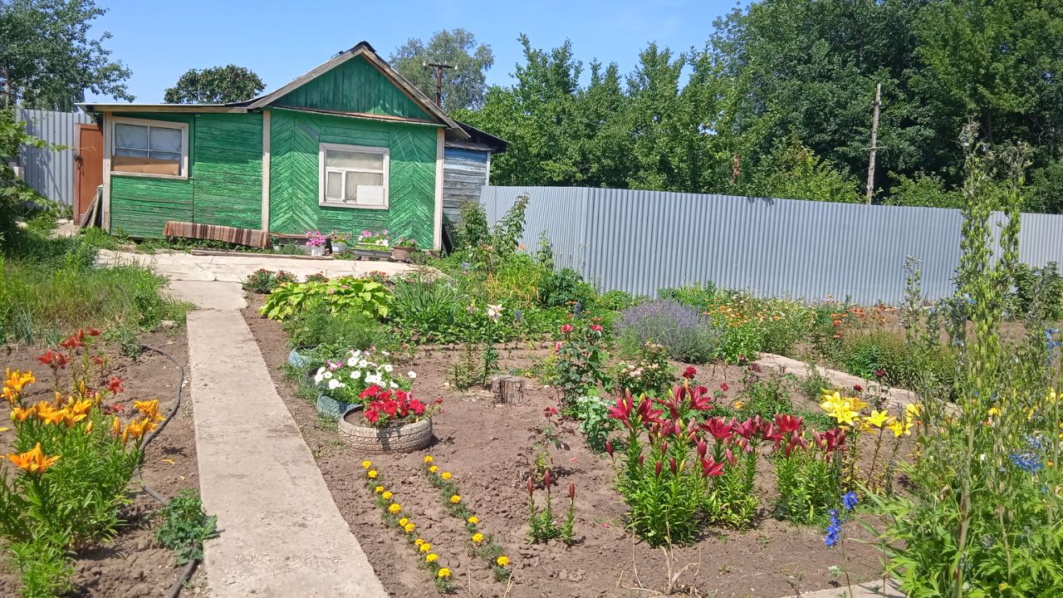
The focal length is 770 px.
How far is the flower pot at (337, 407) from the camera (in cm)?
551.2
